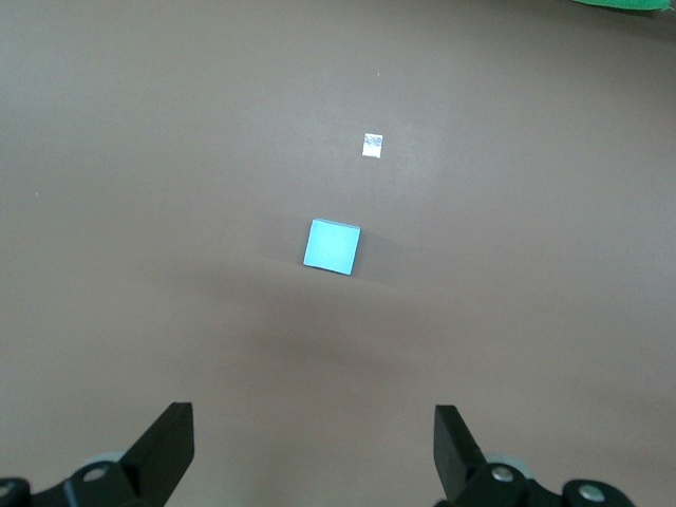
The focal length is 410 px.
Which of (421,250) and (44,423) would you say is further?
(44,423)

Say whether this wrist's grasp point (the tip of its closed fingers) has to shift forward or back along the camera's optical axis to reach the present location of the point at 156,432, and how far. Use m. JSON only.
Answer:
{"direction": "back", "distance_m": 0.038}

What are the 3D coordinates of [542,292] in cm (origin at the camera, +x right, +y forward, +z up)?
(28.5, 57.7, -4.8)

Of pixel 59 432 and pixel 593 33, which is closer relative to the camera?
pixel 593 33

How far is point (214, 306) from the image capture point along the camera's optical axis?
58.9 cm

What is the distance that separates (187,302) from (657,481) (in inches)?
29.40

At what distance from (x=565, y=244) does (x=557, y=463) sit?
331 millimetres

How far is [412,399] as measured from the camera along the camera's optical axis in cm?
60.2

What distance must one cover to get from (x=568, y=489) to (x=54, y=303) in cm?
68.6

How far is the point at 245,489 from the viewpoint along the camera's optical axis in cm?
62.6

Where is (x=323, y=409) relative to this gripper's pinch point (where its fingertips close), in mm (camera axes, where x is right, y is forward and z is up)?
(-16, 442, -162)

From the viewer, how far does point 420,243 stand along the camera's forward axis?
572 millimetres

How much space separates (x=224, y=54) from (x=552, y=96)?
44.2cm

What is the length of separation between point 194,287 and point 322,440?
0.296m

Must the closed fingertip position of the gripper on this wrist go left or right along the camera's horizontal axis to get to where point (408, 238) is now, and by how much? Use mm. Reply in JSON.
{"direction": "right", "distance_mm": 104}

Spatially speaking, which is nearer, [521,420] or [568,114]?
[568,114]

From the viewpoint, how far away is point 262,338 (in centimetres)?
59.4

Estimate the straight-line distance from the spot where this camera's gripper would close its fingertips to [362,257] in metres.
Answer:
0.419

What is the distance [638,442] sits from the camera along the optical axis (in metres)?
0.604

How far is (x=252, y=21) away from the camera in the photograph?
1.760ft

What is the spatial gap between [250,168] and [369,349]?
30.5 centimetres

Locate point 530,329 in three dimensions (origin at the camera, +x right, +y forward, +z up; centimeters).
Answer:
(27.2, 58.5, -10.2)

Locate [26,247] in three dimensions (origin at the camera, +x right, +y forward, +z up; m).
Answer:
(-0.452, 0.583, 0.015)

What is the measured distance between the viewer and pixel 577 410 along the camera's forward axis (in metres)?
0.599

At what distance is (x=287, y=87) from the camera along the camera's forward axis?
21.54 inches
